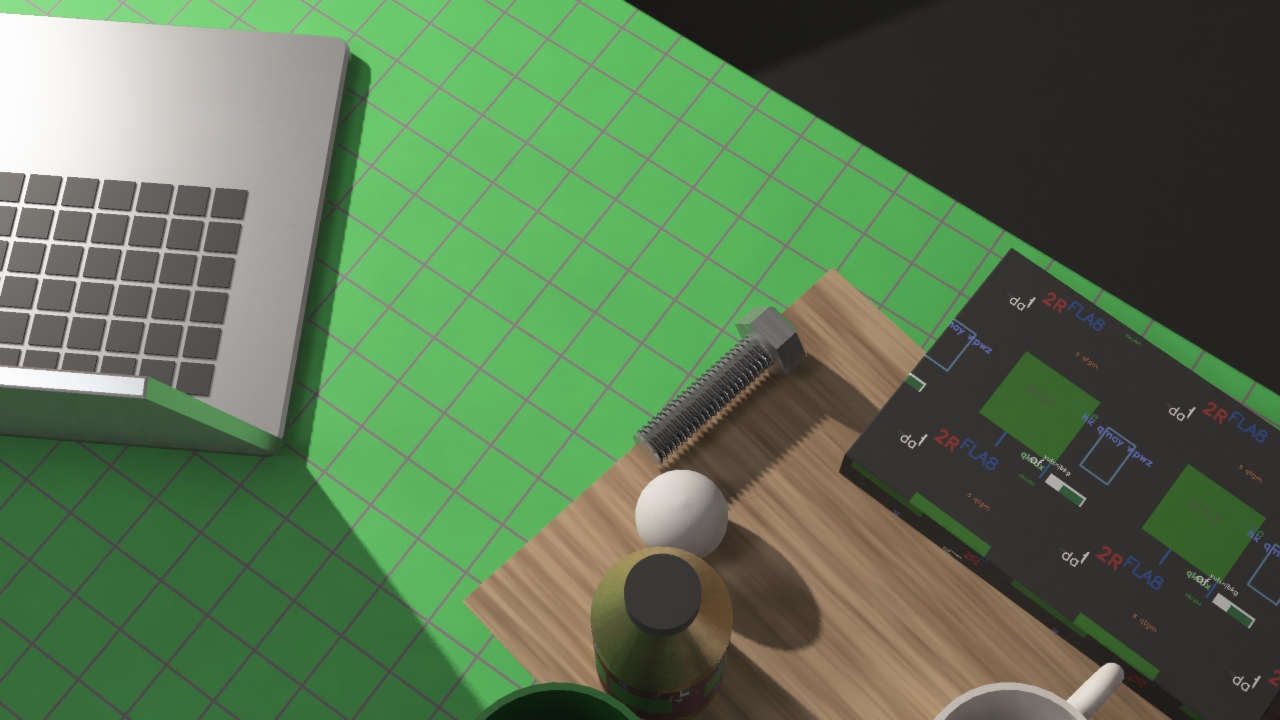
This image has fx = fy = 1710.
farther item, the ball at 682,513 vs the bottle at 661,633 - The ball.
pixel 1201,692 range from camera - 75 centimetres.
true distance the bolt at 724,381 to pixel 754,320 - 3 centimetres.
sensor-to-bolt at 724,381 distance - 81 centimetres.
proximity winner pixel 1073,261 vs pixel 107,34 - Pixel 107,34.
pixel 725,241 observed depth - 87 centimetres.
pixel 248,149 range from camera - 87 centimetres.
